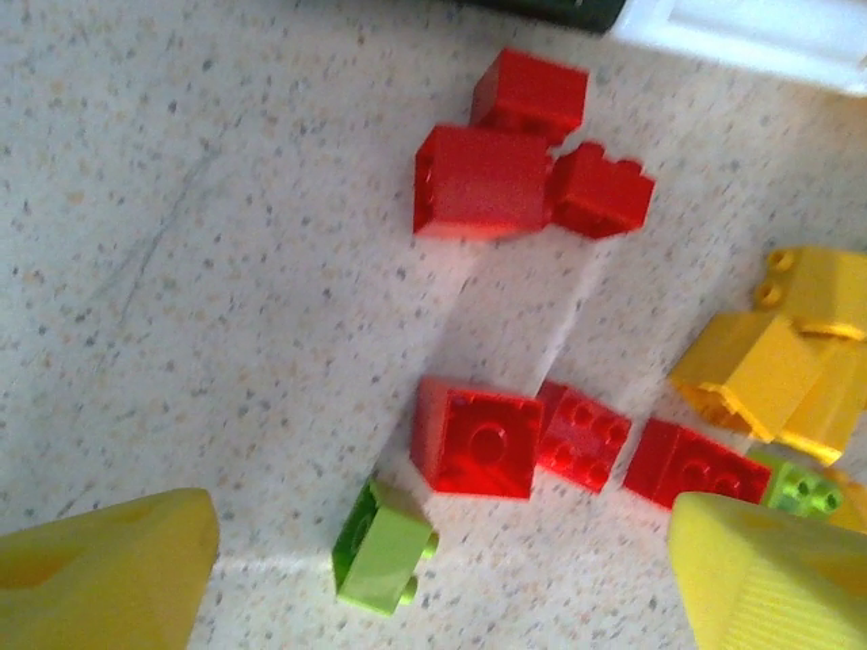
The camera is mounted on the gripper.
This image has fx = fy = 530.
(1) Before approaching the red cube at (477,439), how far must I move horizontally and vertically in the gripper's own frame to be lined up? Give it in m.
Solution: To center the red cube at (477,439) on the tool axis, the gripper moves 0.011m to the right and 0.032m down.
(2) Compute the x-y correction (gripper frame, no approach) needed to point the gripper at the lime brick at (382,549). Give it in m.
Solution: Move the gripper 0.018m to the left and 0.064m down.
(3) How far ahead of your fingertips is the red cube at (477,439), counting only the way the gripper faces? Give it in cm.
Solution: Still 6.1cm.
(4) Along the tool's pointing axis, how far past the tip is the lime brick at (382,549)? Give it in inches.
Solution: Looks like 1.8in.
